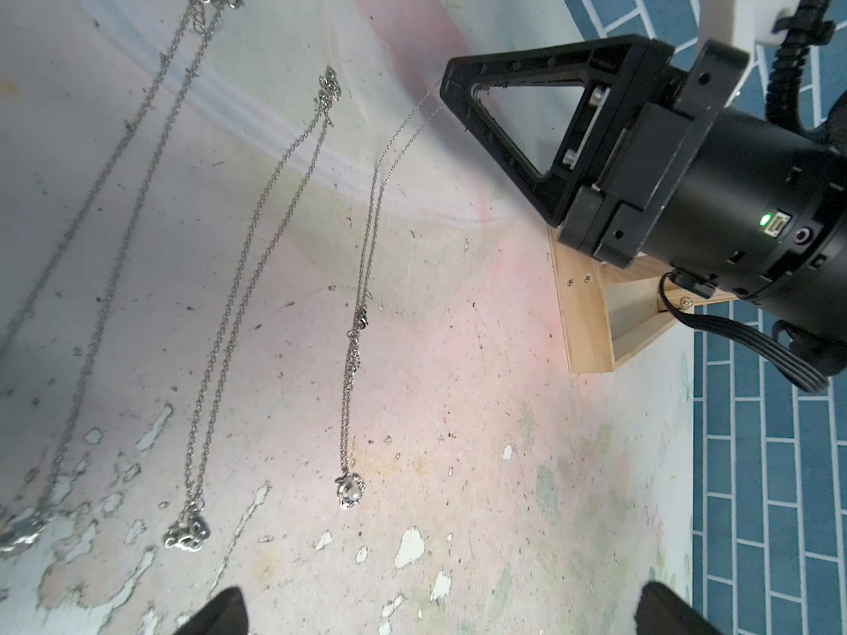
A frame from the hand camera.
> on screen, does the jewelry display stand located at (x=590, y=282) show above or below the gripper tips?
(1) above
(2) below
1
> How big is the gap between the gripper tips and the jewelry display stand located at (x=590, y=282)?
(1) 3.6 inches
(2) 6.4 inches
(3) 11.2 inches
3
